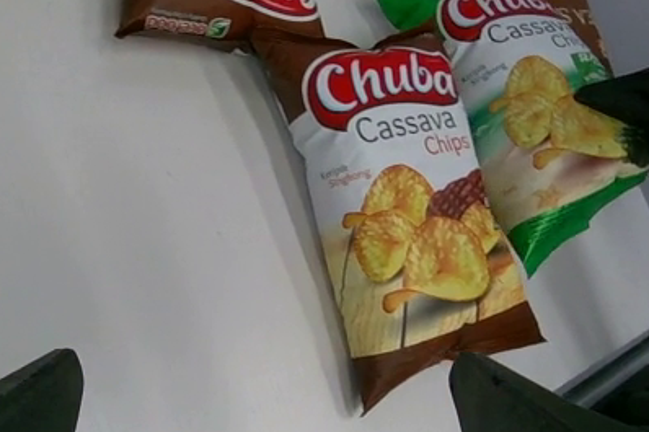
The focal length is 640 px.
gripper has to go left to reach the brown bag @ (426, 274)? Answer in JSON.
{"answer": false}
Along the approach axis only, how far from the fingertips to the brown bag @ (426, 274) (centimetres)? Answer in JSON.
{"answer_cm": 20.4}
